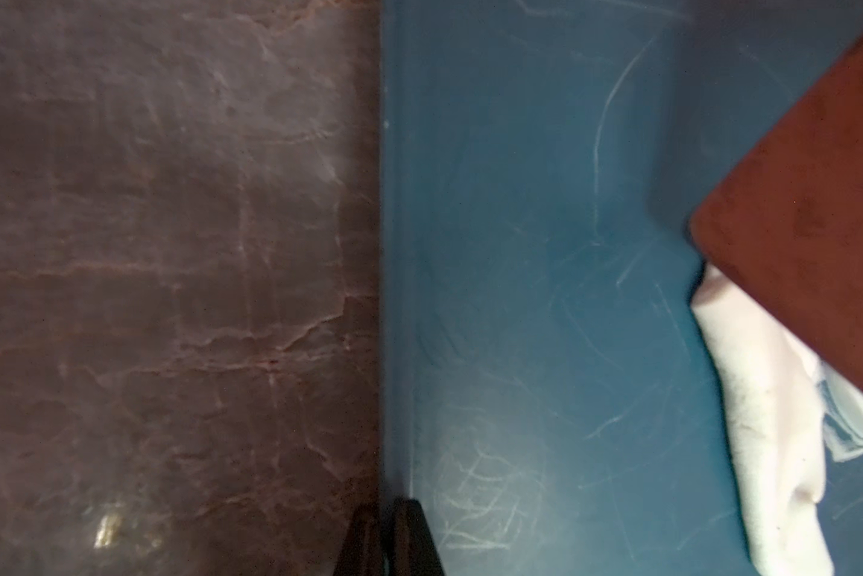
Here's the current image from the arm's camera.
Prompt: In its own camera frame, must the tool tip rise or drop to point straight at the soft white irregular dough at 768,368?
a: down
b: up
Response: b

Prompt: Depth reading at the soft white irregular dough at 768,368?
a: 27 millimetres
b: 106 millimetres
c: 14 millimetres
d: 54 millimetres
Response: b

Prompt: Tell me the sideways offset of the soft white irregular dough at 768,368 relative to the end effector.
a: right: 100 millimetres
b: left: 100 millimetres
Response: a

